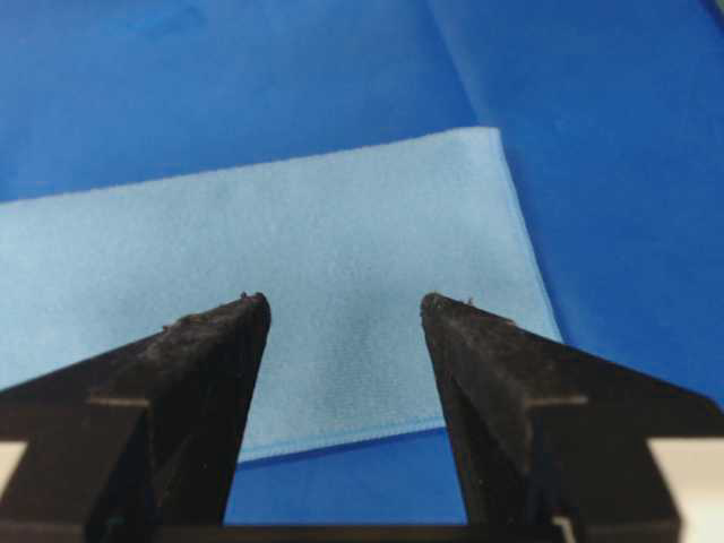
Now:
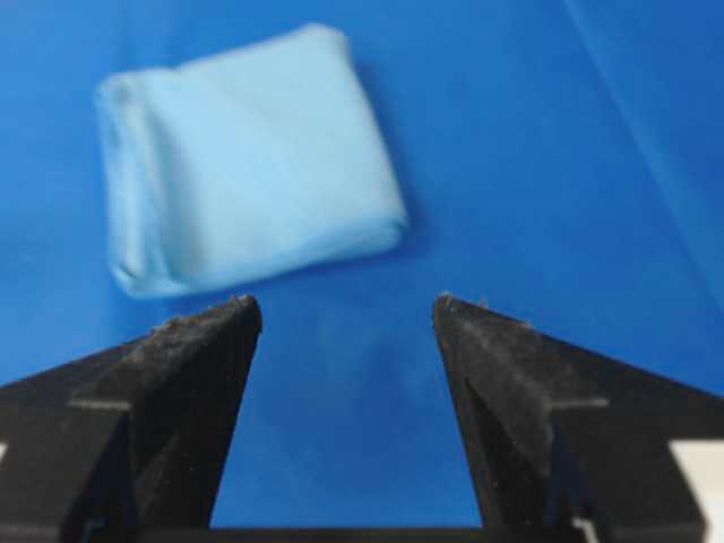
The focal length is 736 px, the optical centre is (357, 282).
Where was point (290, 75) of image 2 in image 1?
[143, 224]
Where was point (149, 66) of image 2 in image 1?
out of view
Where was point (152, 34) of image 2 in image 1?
out of view
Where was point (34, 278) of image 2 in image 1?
out of view
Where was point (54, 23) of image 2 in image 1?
out of view
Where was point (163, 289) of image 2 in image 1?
out of view
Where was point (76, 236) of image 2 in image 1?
out of view
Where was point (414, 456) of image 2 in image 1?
out of view
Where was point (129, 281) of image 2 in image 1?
out of view
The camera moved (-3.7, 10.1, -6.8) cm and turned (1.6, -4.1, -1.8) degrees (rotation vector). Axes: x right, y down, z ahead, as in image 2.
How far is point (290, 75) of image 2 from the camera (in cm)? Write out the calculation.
Match in image 1: (143, 224)
Lens distortion: small
With the camera's turn undone = (143, 224) rotated by (-1.6, 4.1, 1.8) degrees = (201, 240)
Shift in y = 240 - 75 = 165 px
Pixels from centre = 240 - 282 = -42 px
Depth = (focal length × move down - pixels from centre × move ahead) / shift = (736 × 10.1 - (-42) × (-6.8)) / 165 = (7433.6 - 285.6) / 165 = 7148 / 165 = 43.3 cm
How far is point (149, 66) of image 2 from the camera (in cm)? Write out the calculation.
Match in image 1: out of view, so can't triangulate
Depth by eye ≈ 45.0 cm
